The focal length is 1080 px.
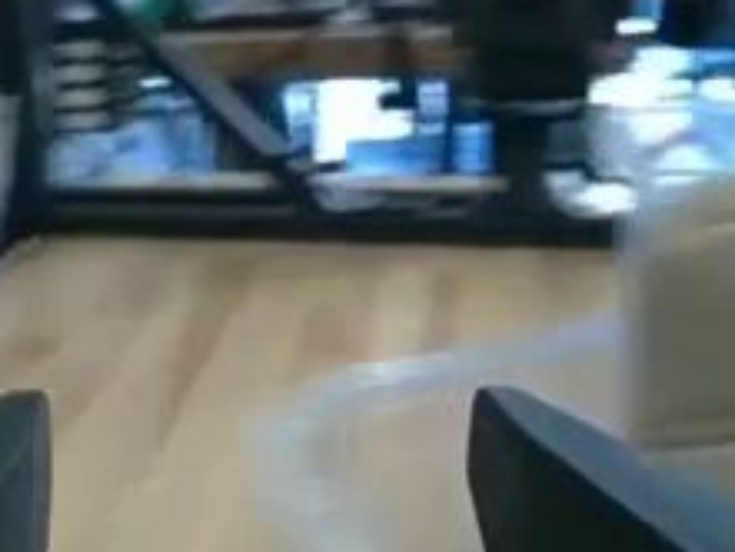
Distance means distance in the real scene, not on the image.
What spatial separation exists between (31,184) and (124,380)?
29.3 cm

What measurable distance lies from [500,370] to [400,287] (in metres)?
0.136

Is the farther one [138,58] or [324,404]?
[138,58]

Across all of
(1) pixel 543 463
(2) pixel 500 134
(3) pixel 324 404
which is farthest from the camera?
(2) pixel 500 134

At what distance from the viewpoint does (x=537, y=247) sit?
2.483ft

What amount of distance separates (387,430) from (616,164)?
0.339 meters

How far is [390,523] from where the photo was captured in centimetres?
44.1

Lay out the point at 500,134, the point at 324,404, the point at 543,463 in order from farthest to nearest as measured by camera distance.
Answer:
the point at 500,134 → the point at 324,404 → the point at 543,463

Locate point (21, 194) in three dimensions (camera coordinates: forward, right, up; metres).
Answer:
(0.794, -0.264, 0.062)

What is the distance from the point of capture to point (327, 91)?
164.1 cm

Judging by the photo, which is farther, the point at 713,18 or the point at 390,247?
the point at 390,247

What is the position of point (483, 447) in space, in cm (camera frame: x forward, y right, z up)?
(10.7, 1.1, -1.6)

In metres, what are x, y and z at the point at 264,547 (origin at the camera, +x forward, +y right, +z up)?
(0.424, -0.041, -0.107)

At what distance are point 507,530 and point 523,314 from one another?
555 millimetres

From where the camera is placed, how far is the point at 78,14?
2.585ft

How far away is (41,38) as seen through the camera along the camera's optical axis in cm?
75.7

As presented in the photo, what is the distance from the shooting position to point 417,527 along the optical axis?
439 mm

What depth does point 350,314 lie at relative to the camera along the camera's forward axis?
65.1 cm

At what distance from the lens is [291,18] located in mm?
1738

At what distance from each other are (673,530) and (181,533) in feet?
1.238

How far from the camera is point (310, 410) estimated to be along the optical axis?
53.3cm

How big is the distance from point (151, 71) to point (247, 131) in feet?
0.270
